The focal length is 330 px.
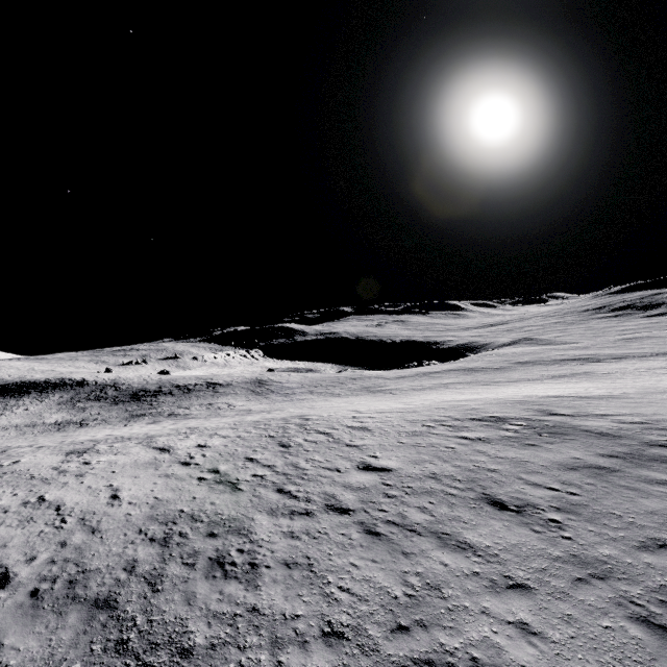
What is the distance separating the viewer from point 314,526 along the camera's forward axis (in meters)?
9.79

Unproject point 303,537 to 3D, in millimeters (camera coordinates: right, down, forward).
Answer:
(-833, 5713, 9352)

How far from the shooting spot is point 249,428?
71.3ft

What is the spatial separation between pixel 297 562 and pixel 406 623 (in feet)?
9.81

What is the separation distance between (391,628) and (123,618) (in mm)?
5646

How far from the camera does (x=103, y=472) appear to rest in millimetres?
14844

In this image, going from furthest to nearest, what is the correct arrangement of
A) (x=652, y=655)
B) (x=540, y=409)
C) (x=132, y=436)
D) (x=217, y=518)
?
(x=132, y=436)
(x=540, y=409)
(x=217, y=518)
(x=652, y=655)

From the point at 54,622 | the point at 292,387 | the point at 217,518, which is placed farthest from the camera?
the point at 292,387

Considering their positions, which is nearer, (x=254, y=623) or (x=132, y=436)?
(x=254, y=623)

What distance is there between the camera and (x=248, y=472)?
45.2 ft

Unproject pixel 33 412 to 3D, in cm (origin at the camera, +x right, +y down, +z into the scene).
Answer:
(-4916, 1291, 5472)

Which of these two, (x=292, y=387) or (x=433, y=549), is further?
(x=292, y=387)

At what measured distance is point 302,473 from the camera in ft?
43.7

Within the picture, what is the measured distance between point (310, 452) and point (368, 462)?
305 centimetres

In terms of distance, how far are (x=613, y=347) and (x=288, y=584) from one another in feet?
255

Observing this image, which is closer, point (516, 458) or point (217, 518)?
point (217, 518)

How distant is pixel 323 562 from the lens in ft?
27.4

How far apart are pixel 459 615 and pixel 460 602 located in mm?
310

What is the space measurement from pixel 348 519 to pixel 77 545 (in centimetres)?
782

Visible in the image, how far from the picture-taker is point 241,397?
174 ft

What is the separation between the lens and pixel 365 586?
7.54 meters

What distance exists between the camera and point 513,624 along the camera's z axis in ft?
20.8

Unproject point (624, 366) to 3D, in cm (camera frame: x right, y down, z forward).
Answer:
(3816, 430, 4369)
